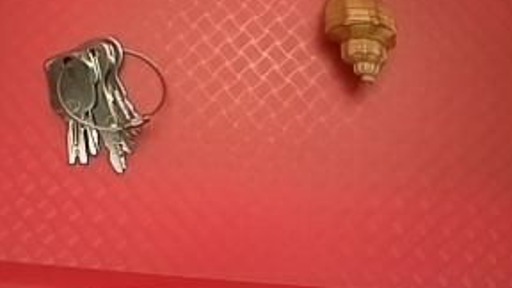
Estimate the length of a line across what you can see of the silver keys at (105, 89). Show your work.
True size ≈ 6.0 cm
Edge pixels: (92, 41), (127, 163)
Size in the image = sqrt((127 - 92)^2 + (163 - 41)^2) = 127 px
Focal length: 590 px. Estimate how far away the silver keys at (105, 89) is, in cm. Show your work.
Depth = focal length * true size / size in the image = 590 * 6.0 / 127 = 27.9 cm
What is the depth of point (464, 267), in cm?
28.0
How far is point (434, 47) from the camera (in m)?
0.288
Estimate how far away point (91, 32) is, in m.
0.291
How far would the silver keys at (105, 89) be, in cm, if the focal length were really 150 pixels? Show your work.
Depth = focal length * true size / size in the image = 150 * 6.0 / 127 = 7.1 cm
